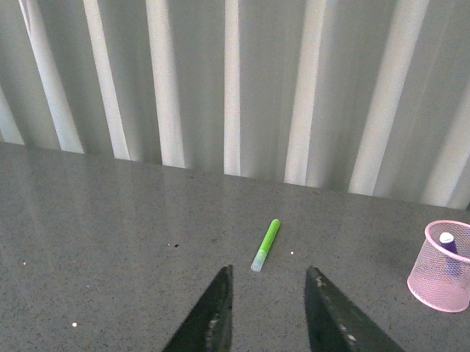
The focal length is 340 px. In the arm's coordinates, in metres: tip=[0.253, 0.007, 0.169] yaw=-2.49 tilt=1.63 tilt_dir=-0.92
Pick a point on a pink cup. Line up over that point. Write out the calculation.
Pink cup: at (444, 279)
Spot straight below the gripper: below the image
Error right in the image ≈ 0.270 m
Error up in the image ≈ 0.261 m
Image right, in the arm's axes = (cos(yaw), sin(yaw)) = (cos(-2.49), sin(-2.49)) = (-0.795, -0.606)
Image up, in the arm's axes = (-sin(yaw), cos(yaw)) = (0.606, -0.795)
Move = error right × image right + error up × image up = 0.270 × (-0.795, -0.606) + 0.261 × (0.606, -0.795) = (-0.056, -0.371) m
Target = tip + move = (0.253, 0.007) + (-0.056, -0.371) = (0.197, -0.364) m
Length of the move = √((-0.056)² + (-0.371)²) = 0.375 m
Lined up before moving (within 0.02 m)? 0.375 ≥ 0.02, so no
